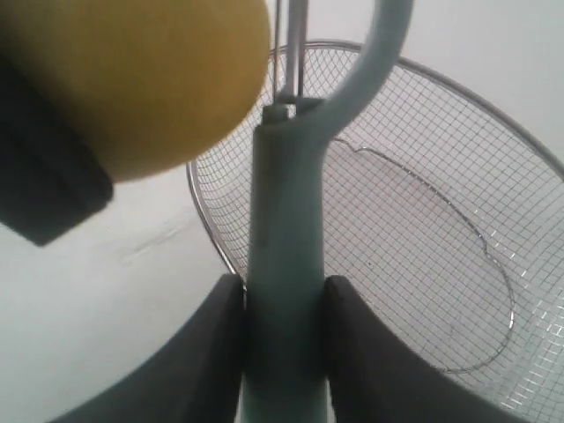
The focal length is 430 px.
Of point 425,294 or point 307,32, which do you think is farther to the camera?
point 307,32

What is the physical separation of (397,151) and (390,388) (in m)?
0.31

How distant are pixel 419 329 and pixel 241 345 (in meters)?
0.24

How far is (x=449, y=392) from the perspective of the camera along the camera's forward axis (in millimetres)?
67

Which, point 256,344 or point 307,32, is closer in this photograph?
point 256,344

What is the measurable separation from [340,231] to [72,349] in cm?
20.5

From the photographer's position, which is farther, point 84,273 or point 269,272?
point 84,273

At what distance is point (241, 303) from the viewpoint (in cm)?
10.6

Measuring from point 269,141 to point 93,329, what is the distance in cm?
25.5

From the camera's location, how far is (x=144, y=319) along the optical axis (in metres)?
0.30

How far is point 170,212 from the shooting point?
33.7 centimetres

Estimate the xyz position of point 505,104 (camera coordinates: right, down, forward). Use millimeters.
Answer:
(203, -80, 397)

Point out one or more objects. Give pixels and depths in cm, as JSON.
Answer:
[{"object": "peeler", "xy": [284, 264], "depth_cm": 10.2}, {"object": "lemon", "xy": [131, 79], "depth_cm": 7.0}, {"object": "basket", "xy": [422, 229], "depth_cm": 34.1}]

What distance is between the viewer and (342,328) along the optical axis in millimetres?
91

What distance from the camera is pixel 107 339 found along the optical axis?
29.7 cm

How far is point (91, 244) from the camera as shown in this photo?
323mm

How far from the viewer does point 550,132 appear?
1.274ft

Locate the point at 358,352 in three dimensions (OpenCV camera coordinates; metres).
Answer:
(0.014, 0.029, 0.079)
